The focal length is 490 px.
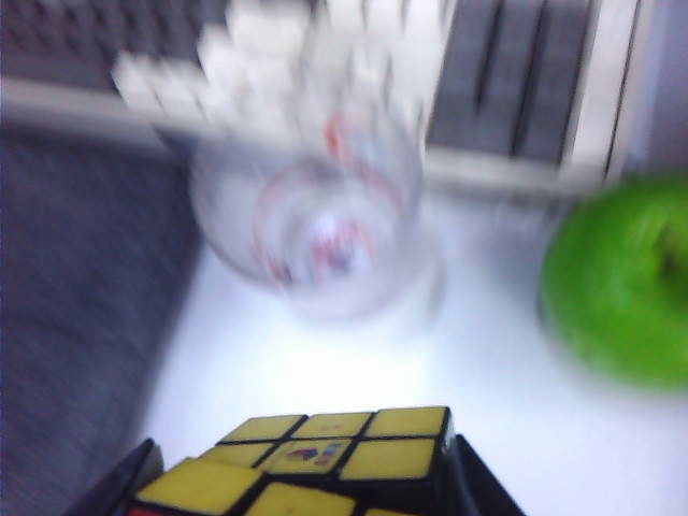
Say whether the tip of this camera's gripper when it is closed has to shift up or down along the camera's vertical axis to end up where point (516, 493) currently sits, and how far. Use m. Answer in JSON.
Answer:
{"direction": "down", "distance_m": 0.067}

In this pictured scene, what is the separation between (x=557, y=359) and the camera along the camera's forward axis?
0.752 ft

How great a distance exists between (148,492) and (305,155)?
0.525 feet

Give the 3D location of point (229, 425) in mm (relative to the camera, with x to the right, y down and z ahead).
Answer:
(-60, 84, 243)

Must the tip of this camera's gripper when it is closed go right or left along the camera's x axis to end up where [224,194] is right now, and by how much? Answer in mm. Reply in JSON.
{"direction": "left", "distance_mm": 40}

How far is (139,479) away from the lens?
0.084 m

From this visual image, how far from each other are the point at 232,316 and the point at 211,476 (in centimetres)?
17.1

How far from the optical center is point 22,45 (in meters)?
0.280

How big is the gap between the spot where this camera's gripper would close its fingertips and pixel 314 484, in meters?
0.007

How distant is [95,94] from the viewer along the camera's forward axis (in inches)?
10.54

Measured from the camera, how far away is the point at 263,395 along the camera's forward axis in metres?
0.245

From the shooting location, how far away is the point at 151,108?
26.0cm

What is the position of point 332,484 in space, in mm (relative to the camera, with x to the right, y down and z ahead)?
(-3, 44, 94)

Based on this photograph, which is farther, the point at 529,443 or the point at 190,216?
the point at 190,216

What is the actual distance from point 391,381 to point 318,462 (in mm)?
140

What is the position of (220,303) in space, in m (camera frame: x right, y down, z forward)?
(-0.069, 0.025, 0.262)

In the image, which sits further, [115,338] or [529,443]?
[115,338]

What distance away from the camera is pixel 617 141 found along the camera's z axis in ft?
0.700

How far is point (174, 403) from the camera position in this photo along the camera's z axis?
0.250m

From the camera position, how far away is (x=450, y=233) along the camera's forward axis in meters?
0.254

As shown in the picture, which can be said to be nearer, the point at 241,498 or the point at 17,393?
the point at 241,498

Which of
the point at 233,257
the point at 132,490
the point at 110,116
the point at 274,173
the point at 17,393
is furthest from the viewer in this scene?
the point at 110,116

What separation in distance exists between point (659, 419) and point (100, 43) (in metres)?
0.336

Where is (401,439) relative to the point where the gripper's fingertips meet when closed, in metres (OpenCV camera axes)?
(0.020, 0.003, 0.012)

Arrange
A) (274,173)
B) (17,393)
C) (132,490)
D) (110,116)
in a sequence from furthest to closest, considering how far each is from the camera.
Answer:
(110,116) → (17,393) → (274,173) → (132,490)

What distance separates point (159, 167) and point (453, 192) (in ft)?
0.519

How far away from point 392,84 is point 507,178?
71 millimetres
